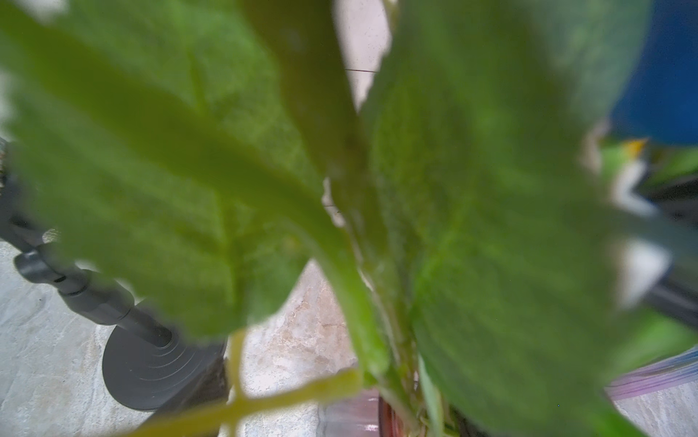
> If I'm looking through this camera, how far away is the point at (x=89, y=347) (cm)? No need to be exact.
about 25 centimetres
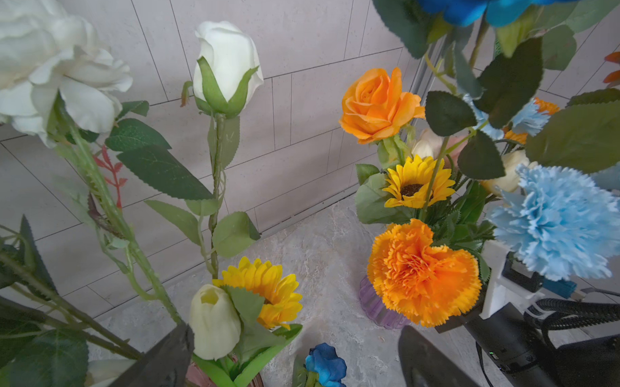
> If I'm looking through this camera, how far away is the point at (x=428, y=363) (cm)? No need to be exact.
about 7 centimetres
